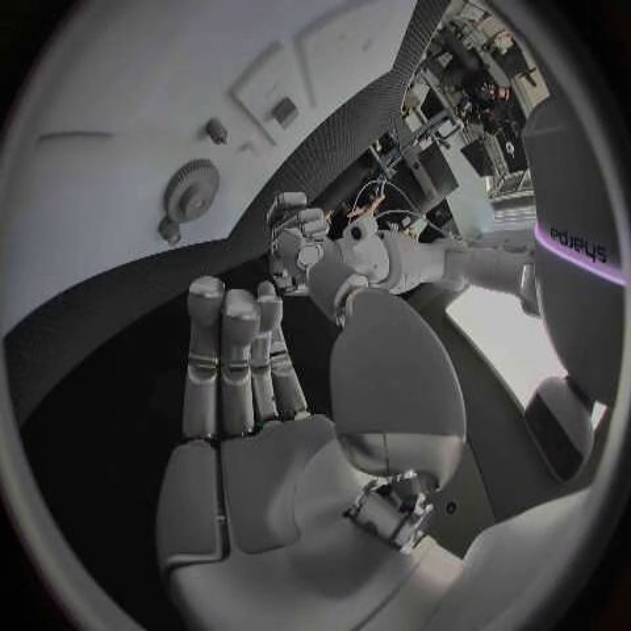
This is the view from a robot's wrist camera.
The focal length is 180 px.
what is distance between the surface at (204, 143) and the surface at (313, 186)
42.8 cm
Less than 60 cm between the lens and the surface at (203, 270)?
Yes
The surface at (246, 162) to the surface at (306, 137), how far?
11.5 cm
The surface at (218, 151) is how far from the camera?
12.9 cm
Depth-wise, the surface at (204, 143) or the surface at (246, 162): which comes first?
The surface at (204, 143)
